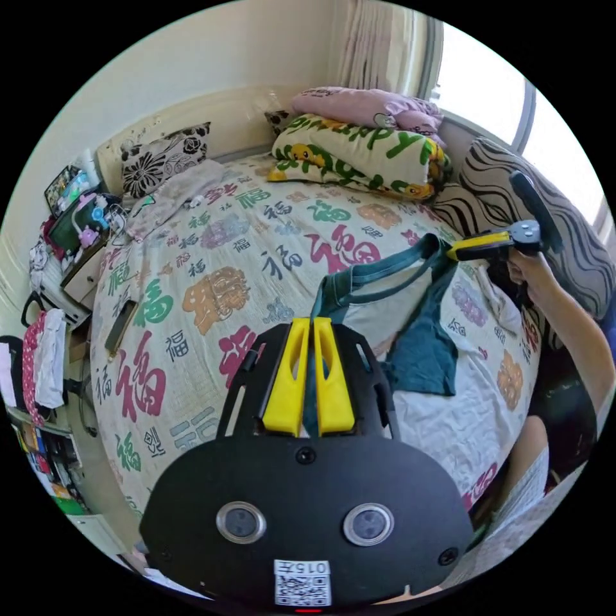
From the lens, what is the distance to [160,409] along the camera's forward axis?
0.301 m

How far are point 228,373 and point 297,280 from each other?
0.936 feet

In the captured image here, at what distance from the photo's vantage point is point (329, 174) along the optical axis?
2.486 feet

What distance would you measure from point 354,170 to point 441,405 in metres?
1.020

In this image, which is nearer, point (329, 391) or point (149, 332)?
point (329, 391)

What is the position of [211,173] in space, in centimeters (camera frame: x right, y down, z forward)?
(-56.8, -80.7, 75.2)

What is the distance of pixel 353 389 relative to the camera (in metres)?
0.073

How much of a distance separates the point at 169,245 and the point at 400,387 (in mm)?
907

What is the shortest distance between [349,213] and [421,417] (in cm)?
72.1

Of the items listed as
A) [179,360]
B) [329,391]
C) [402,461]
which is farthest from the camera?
[179,360]

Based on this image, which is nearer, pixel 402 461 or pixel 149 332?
pixel 402 461

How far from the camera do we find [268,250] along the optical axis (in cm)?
52.7

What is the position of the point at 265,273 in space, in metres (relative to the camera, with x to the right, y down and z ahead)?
(-0.123, -0.113, 0.485)

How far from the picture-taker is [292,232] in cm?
56.9

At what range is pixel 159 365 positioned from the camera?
35.1 centimetres

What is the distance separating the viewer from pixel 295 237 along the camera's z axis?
55.8 cm

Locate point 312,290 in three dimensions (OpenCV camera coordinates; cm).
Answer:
(0.6, -6.0, 45.8)

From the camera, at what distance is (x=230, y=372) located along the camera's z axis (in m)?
0.360

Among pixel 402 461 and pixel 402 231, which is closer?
pixel 402 461

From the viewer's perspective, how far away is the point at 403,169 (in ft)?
1.860

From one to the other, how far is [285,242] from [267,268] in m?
0.117

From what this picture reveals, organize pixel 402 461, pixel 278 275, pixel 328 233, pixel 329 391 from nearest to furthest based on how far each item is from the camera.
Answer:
1. pixel 402 461
2. pixel 329 391
3. pixel 278 275
4. pixel 328 233

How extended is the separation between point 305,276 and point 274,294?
0.313 feet
